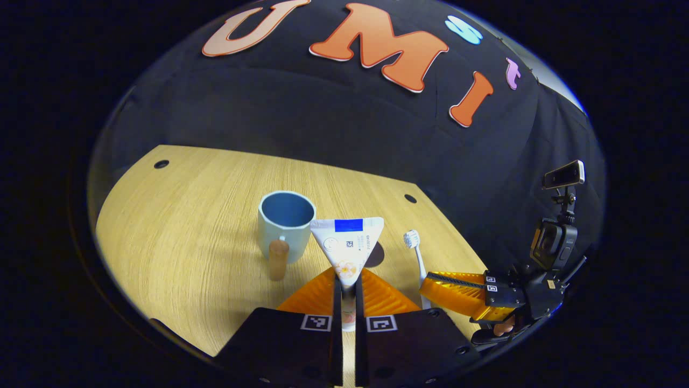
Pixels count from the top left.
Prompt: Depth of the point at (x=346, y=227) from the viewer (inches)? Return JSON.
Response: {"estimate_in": 4.4}

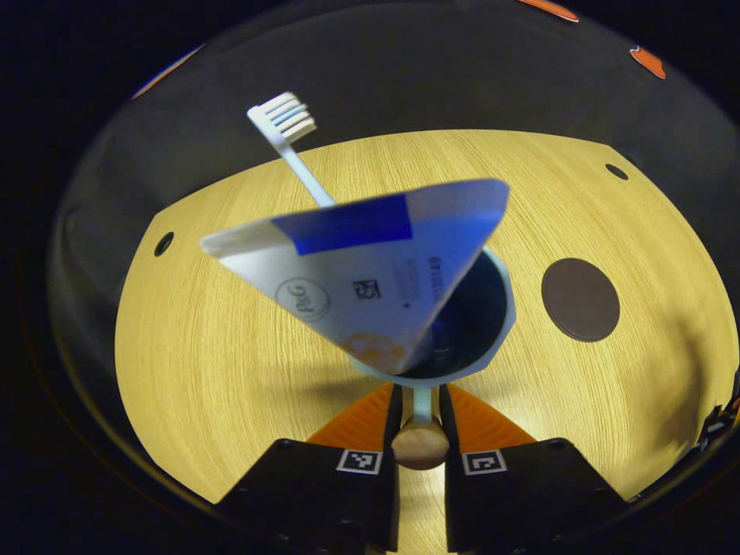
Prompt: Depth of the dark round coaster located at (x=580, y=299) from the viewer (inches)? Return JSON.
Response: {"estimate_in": 7.1}

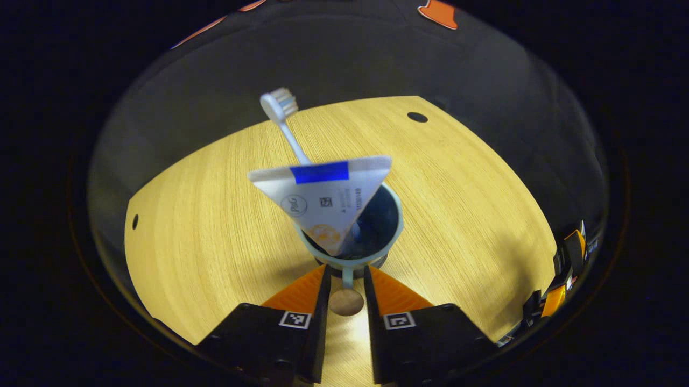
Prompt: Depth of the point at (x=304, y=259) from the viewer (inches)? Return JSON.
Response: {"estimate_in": 8.9}

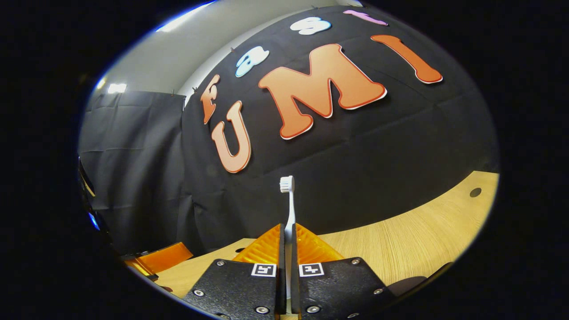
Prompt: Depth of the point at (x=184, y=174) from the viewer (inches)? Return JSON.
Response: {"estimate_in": 35.5}

